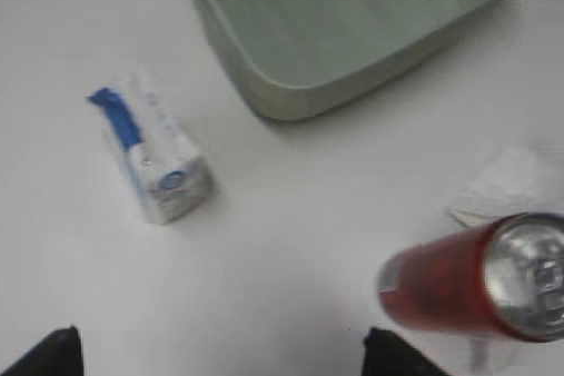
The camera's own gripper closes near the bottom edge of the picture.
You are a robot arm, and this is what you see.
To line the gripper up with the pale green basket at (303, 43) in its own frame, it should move 2.5 inches to the right and 2.2 inches up.
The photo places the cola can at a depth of 9.3 inches.
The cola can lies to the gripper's right.
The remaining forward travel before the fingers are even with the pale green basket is 13.1 inches.
